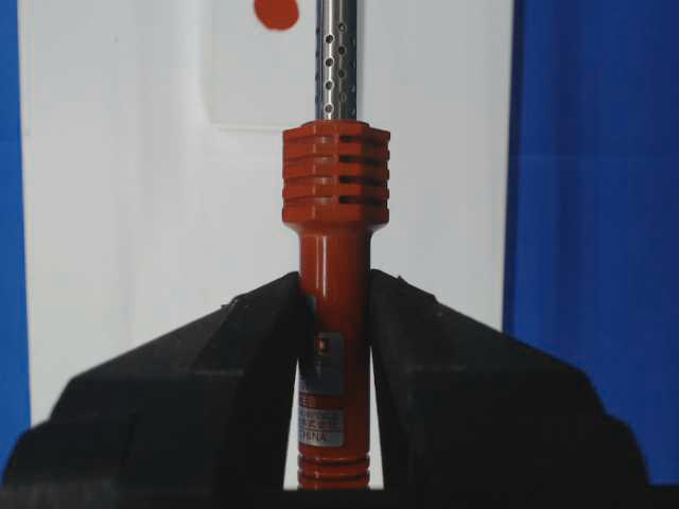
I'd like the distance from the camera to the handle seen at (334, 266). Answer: About 149 millimetres from the camera.
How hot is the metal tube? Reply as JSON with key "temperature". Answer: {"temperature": "can't tell from the photo"}
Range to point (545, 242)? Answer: That's 343 millimetres.
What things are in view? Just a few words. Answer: Soldering iron, gripper fingers, white board, round spot
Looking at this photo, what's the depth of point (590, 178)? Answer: It's roughly 344 millimetres from the lens.
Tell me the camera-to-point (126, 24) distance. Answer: I'd estimate 310 millimetres.
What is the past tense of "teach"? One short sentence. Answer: The past tense of "teach" is "taught".
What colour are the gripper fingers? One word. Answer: Black
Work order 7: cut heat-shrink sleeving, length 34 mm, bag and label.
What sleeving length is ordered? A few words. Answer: 34 mm
